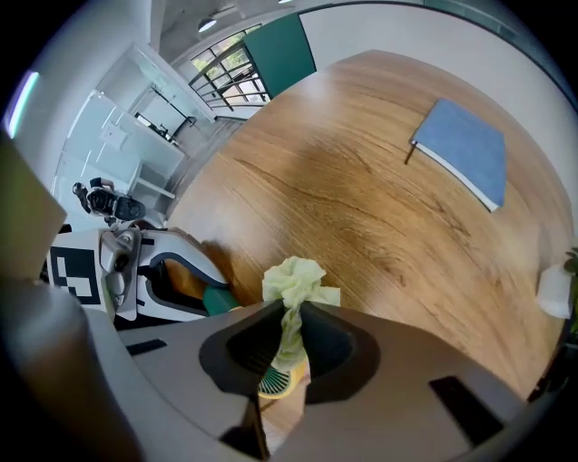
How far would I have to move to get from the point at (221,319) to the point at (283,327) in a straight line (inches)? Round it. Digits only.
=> 2
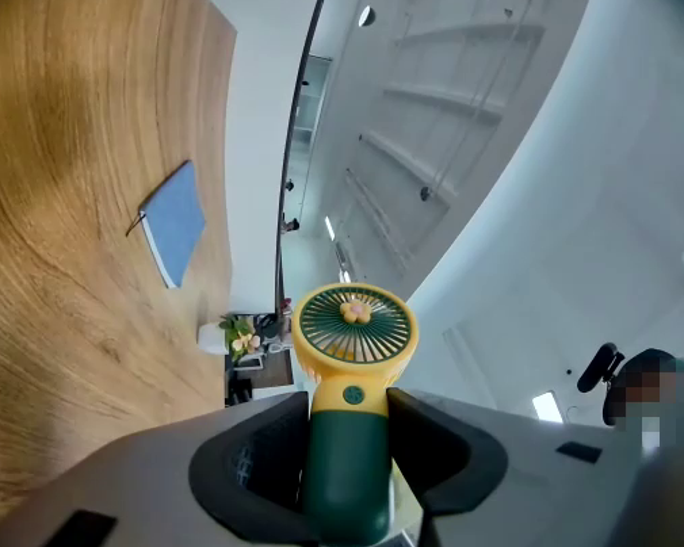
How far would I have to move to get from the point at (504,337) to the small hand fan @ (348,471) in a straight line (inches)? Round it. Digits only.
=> 126
